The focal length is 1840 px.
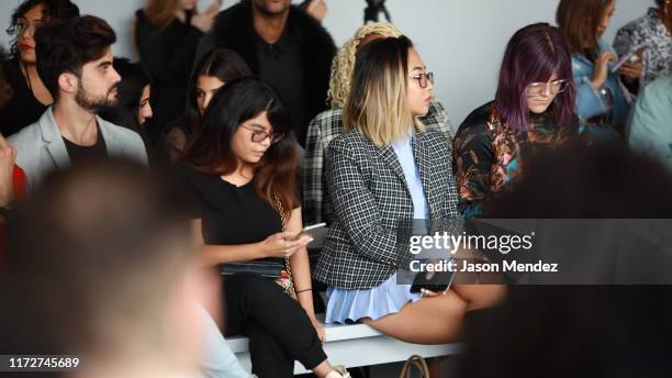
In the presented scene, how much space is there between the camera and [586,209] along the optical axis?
165 centimetres

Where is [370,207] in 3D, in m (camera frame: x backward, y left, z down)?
(-6.41, -0.12, 0.06)

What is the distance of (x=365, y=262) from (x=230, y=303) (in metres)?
0.69

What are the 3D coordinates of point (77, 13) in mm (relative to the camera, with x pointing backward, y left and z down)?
(-7730, 1088, -737)

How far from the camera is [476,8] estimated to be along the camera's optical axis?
9750mm

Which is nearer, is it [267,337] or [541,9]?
[267,337]

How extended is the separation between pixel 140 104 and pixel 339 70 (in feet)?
2.90

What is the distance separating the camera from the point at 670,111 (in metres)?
7.92

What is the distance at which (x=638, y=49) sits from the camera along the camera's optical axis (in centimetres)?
955

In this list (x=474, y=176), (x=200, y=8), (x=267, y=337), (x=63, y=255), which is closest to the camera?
(x=63, y=255)

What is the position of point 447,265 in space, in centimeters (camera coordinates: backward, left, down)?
(-666, -40, 28)

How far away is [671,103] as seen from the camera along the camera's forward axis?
26.0ft

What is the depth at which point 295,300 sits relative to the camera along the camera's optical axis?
6027 mm

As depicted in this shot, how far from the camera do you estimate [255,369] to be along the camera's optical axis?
5.87 meters

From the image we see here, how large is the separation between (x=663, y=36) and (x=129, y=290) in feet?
26.2

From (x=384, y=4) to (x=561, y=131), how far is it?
241cm

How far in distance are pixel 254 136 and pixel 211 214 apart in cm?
30

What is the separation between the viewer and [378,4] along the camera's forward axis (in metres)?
9.36

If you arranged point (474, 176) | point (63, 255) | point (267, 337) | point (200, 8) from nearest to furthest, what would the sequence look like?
1. point (63, 255)
2. point (267, 337)
3. point (474, 176)
4. point (200, 8)

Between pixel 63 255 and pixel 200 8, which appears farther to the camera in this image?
pixel 200 8

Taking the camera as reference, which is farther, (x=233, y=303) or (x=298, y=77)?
(x=298, y=77)

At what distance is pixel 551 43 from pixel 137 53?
2211mm

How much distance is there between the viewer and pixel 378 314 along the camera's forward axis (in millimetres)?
6402
